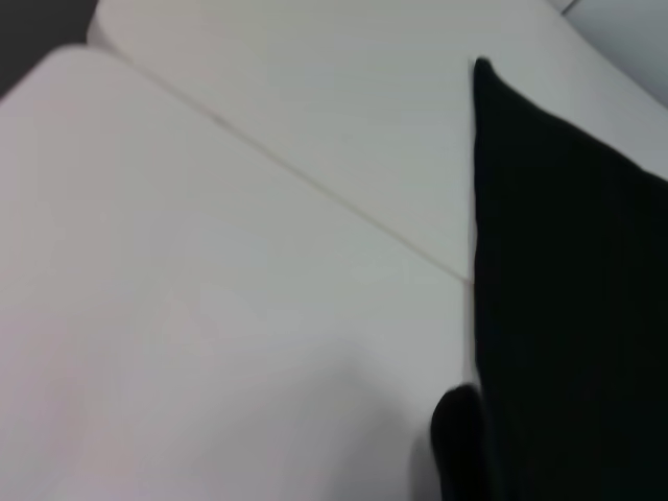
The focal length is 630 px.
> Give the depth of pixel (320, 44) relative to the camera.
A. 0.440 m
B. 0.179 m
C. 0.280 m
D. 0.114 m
A
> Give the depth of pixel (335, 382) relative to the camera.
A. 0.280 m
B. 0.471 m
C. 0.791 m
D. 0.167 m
A
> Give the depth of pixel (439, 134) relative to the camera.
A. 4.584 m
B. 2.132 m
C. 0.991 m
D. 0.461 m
D
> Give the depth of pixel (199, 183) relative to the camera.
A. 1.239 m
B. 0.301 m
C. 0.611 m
B
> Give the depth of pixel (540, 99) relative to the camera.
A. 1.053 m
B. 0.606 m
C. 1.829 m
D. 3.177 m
B
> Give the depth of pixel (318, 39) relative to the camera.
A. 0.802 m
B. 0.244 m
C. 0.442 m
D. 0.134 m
C
